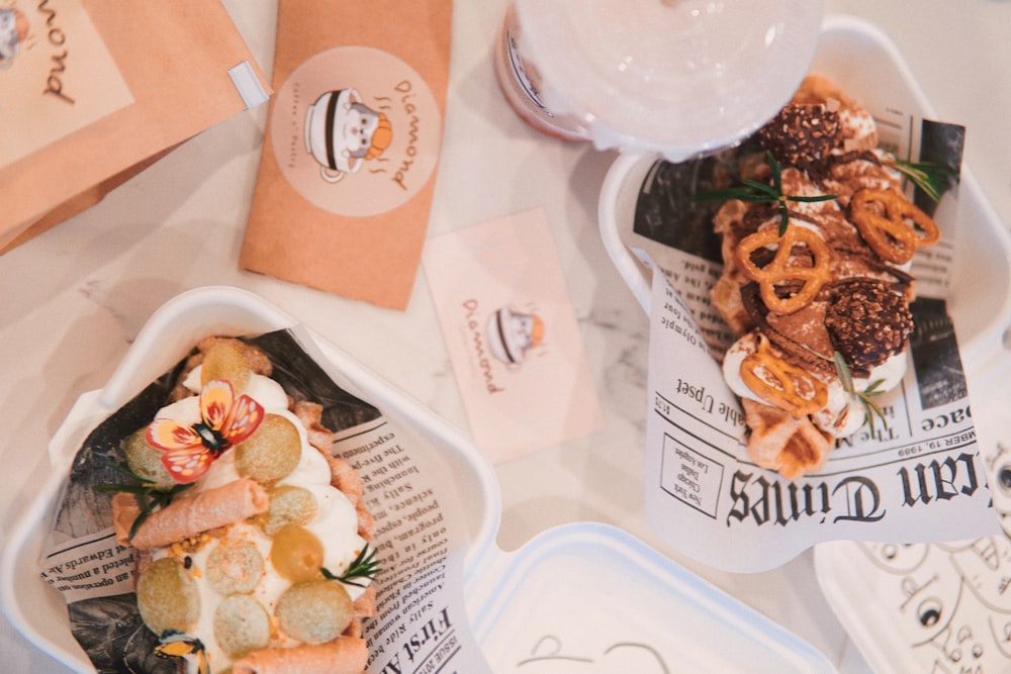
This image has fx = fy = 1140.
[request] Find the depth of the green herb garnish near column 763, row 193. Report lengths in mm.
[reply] 421
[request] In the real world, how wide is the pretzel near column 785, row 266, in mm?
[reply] 34
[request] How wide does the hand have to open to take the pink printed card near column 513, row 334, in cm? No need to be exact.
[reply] 5
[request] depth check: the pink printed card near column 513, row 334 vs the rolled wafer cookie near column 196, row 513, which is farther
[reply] pink printed card
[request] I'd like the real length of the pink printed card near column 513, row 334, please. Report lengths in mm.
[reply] 90
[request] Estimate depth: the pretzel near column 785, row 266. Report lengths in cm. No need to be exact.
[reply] 41
